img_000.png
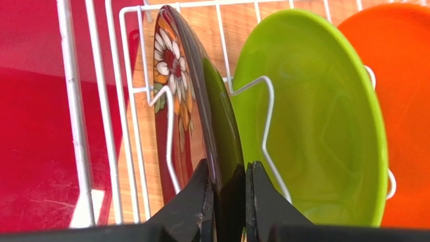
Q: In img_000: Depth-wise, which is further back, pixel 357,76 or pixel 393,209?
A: pixel 393,209
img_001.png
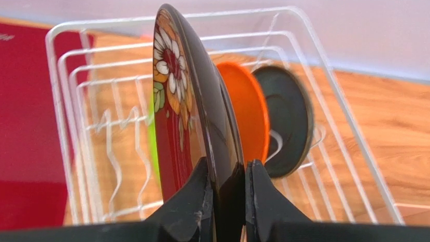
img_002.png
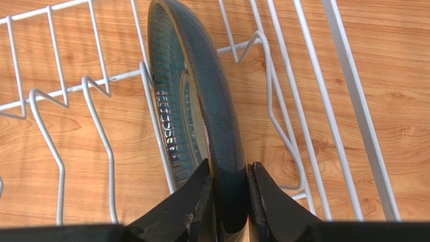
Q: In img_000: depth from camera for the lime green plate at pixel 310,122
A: 18.1 cm
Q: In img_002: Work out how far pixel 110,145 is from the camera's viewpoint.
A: 25.2 cm
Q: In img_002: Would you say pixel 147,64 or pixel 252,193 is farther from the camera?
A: pixel 147,64
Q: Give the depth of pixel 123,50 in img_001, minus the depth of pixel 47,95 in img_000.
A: 23.8 cm
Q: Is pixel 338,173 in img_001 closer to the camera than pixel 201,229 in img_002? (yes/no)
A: no
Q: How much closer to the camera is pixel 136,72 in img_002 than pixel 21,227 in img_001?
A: 11.4 cm
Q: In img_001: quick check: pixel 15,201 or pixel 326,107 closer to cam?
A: pixel 15,201
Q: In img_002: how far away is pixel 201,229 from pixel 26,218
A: 22.5 cm
